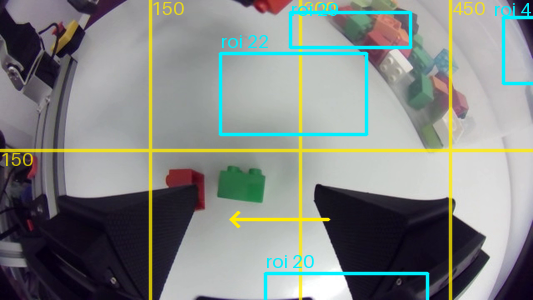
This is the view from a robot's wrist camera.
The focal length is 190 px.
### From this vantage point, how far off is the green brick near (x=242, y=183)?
approx. 12.6 centimeters

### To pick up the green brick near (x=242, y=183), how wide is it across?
approx. 2.0 centimeters

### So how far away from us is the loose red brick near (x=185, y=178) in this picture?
approx. 12.8 centimeters

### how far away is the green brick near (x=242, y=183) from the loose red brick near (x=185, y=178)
approx. 4.2 centimeters

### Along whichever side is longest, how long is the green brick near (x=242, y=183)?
approx. 3.2 centimeters

